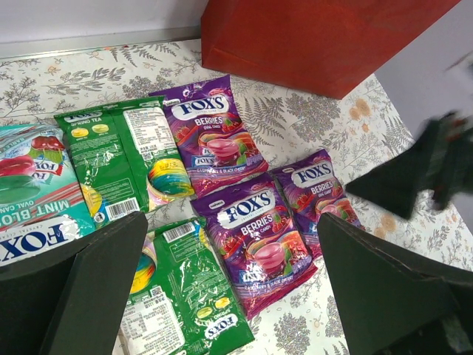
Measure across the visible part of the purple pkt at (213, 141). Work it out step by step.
True size: about 16.6 cm
Endpoints: (189, 84), (232, 183)
Size in the image = sqrt((232 - 189)^2 + (183 - 84)^2) = 108 px
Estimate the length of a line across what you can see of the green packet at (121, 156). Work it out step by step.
True size: about 12.5 cm
Endpoints: (76, 172), (173, 139)
Size in the image = sqrt((173 - 76)^2 + (172 - 139)^2) = 102 px
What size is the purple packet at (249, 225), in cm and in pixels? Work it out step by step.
True size: about 17.1 cm
Endpoints: (230, 186), (283, 295)
Size in the image = sqrt((283 - 230)^2 + (295 - 186)^2) = 121 px
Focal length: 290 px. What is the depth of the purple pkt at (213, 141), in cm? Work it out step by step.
Depth = focal length * true size / size in the image = 290 * 16.6 / 108 = 44.6 cm
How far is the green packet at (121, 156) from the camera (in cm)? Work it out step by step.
Depth = focal length * true size / size in the image = 290 * 12.5 / 102 = 35.5 cm
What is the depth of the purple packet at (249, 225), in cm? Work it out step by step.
Depth = focal length * true size / size in the image = 290 * 17.1 / 121 = 41.0 cm
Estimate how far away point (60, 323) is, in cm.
7.8
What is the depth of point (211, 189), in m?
0.409
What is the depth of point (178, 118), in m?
0.412
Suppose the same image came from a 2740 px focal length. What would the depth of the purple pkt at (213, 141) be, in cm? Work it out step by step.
Depth = focal length * true size / size in the image = 2740 * 16.6 / 108 = 421.1 cm
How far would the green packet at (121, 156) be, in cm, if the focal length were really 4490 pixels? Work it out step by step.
Depth = focal length * true size / size in the image = 4490 * 12.5 / 102 = 550.2 cm
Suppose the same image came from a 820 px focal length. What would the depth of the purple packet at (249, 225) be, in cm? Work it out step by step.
Depth = focal length * true size / size in the image = 820 * 17.1 / 121 = 115.9 cm
